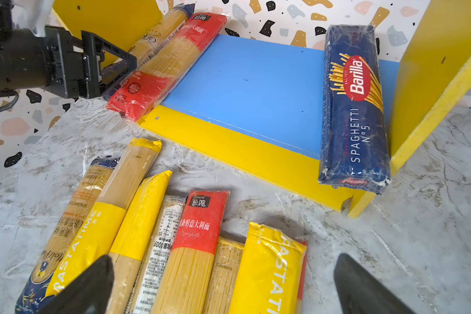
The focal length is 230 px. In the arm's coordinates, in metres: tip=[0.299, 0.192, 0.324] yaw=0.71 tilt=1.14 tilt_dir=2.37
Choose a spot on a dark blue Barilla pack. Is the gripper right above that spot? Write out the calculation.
Dark blue Barilla pack: at (353, 105)
Where the gripper would land: (260, 304)
Gap right in the image ≈ 0.139 m
Gap up in the image ≈ 0.176 m
Image right, in the arm's axes = (cos(yaw), sin(yaw)) = (cos(0.71), sin(0.71)) = (0.758, 0.652)
Image up, in the arm's axes = (-sin(yaw), cos(yaw)) = (-0.652, 0.758)
Move = gap right × image right + gap up × image up = 0.139 × (0.758, 0.652) + 0.176 × (-0.652, 0.758) = (-0.009, 0.224) m
Goal = tip + move = (0.299, 0.192) + (-0.009, 0.224) = (0.290, 0.416) m
Distance to move = √((-0.009)² + 0.224²) = 0.224 m
Lined up (within 0.02 m)? 0.224 ≥ 0.02, so no
